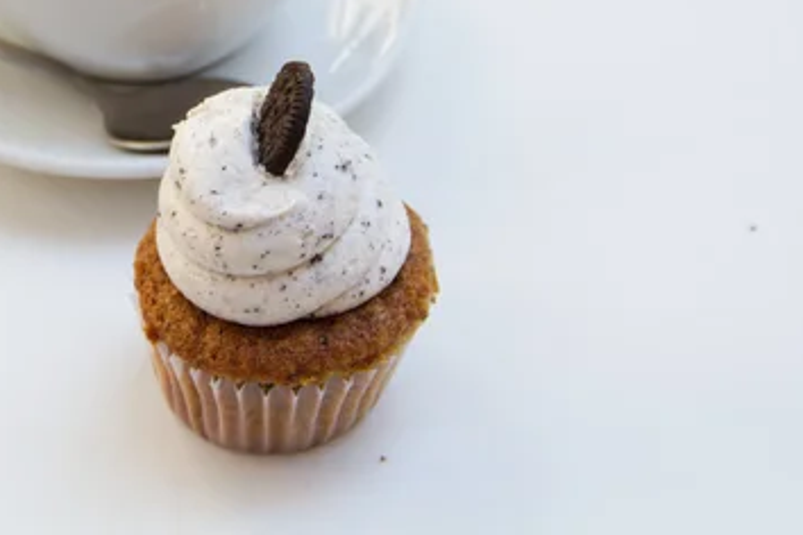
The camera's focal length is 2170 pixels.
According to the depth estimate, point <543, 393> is 0.503 meters from the camera.
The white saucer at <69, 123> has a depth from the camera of 0.565 meters.
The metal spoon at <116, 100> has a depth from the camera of 0.562 meters.
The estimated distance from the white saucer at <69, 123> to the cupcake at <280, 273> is 0.106 meters.
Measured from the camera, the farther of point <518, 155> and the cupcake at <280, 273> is point <518, 155>.
